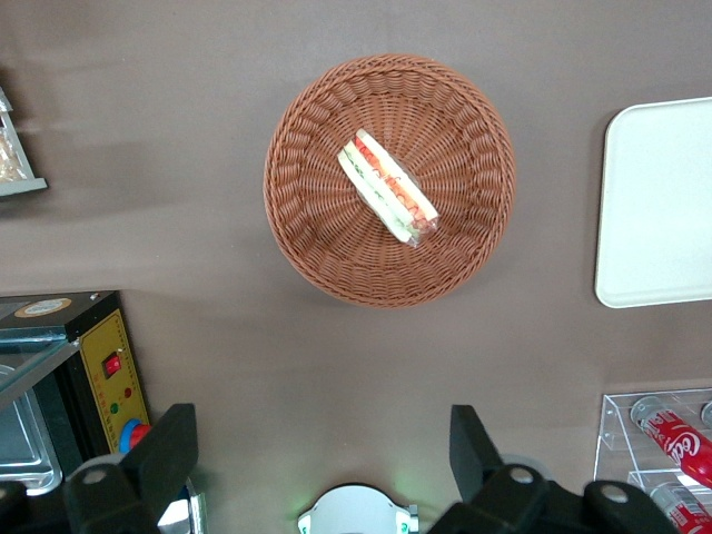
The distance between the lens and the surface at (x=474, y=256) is 53.2 centimetres.
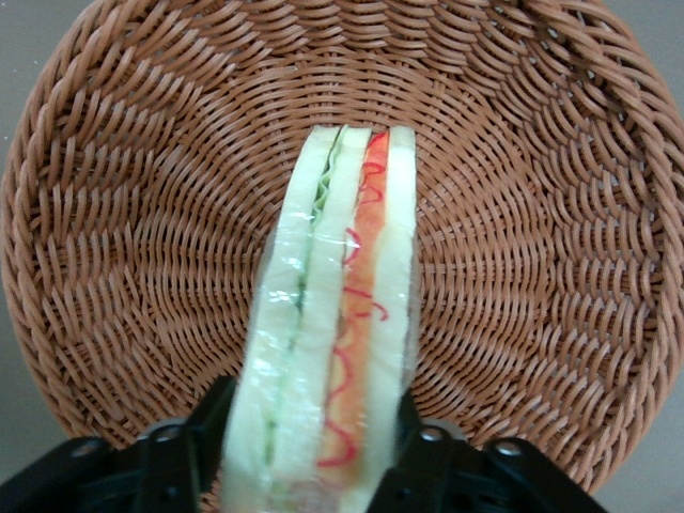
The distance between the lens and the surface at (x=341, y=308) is 13.3 centimetres.
